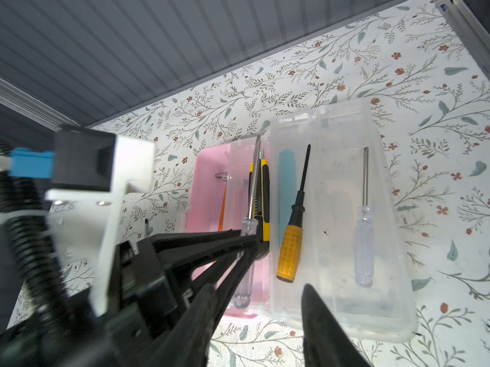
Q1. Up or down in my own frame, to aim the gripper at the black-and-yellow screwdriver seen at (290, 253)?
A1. down

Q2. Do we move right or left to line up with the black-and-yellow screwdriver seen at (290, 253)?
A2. right

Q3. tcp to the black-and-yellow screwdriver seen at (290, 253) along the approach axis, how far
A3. approx. 0.100 metres

